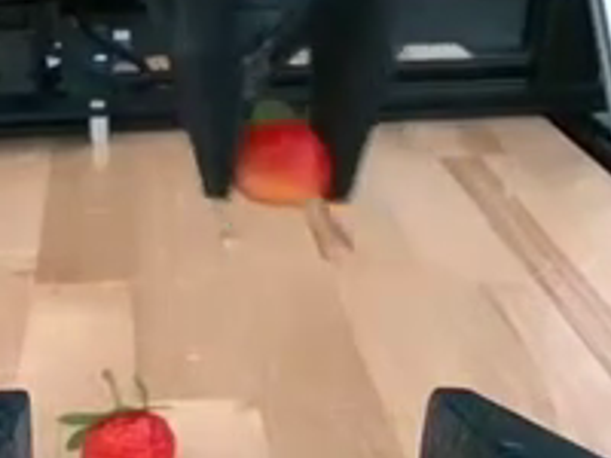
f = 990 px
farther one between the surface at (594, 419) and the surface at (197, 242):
the surface at (197, 242)
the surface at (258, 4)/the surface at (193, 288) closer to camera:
the surface at (258, 4)
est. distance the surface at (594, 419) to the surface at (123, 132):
37.7 centimeters
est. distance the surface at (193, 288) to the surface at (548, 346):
16.0 centimeters
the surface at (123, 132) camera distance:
66.0 centimeters
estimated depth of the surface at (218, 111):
23.0 centimeters
